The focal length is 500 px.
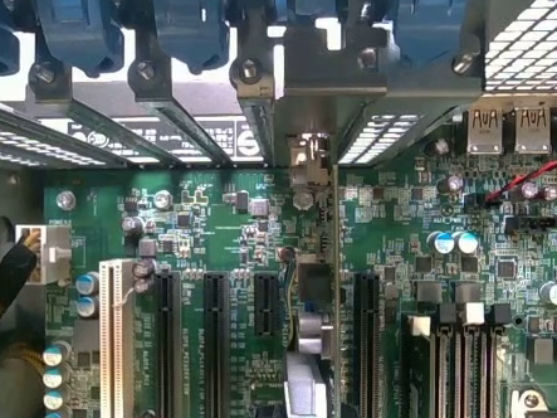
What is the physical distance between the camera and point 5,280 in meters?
0.15

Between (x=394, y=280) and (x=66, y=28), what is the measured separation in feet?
0.52

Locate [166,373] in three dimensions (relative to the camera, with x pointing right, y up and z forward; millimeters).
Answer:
(-47, -69, 203)

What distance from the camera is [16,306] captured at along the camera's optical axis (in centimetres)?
19.4

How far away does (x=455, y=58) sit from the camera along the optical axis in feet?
0.31

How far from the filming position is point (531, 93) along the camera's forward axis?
0.17m

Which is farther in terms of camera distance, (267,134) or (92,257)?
(92,257)

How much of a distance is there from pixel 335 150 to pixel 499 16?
6.7 cm

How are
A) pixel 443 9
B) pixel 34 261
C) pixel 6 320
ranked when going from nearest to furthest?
1. pixel 443 9
2. pixel 34 261
3. pixel 6 320

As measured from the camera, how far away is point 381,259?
0.673 feet

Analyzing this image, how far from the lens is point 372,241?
206 millimetres

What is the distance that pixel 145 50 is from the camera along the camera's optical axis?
0.319ft

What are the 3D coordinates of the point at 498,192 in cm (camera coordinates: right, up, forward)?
(8.0, 0.6, 18.1)

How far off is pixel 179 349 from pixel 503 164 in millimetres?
154

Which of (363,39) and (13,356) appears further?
(13,356)

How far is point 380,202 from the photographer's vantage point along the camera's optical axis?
0.676 ft

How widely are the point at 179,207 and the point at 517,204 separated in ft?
0.46

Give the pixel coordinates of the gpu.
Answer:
(308,360)
